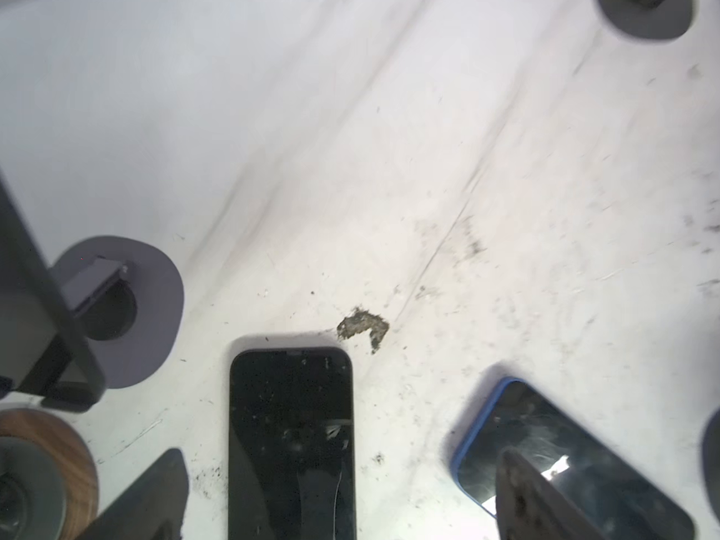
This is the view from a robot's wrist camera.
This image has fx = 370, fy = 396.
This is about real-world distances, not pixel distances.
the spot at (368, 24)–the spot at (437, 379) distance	9.0 in
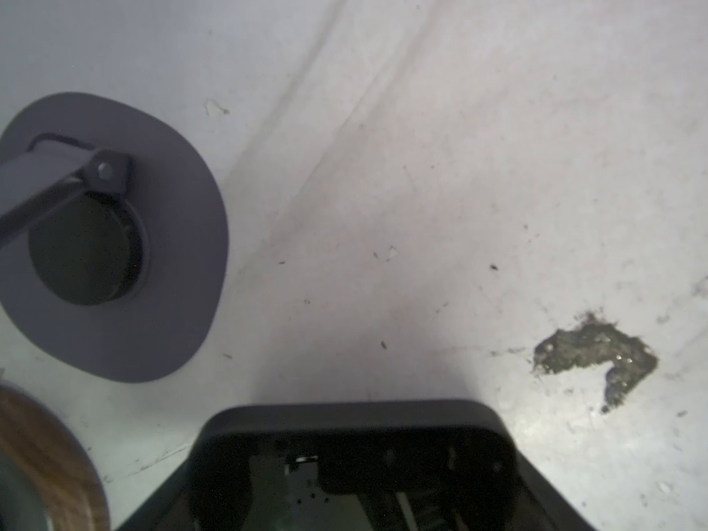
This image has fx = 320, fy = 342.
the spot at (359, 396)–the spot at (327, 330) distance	0.9 in
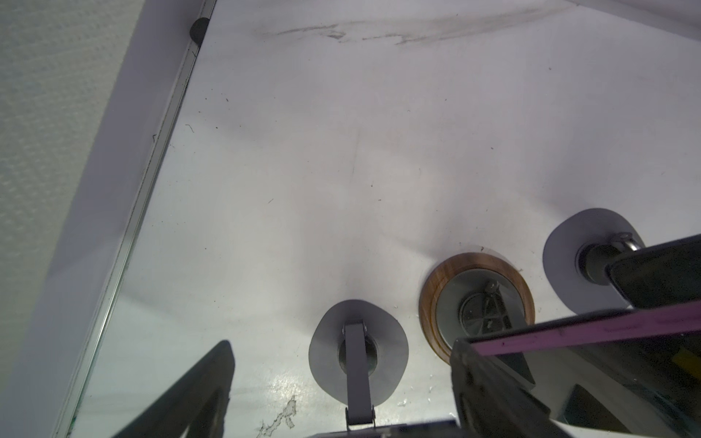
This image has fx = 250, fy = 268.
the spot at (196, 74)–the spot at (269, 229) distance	6.1 in
